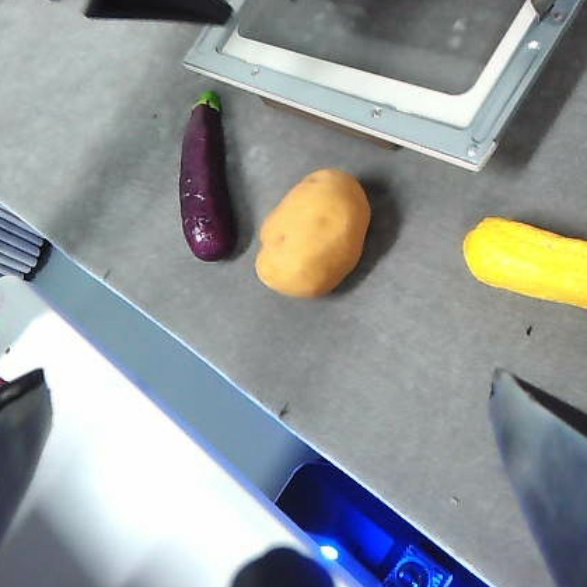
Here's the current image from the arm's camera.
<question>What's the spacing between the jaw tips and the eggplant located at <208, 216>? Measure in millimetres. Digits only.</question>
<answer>345</answer>
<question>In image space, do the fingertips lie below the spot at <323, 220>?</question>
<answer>yes</answer>
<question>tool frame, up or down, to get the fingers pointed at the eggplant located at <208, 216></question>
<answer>down</answer>
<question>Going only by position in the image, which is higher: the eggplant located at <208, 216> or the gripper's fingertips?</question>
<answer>the eggplant located at <208, 216></answer>
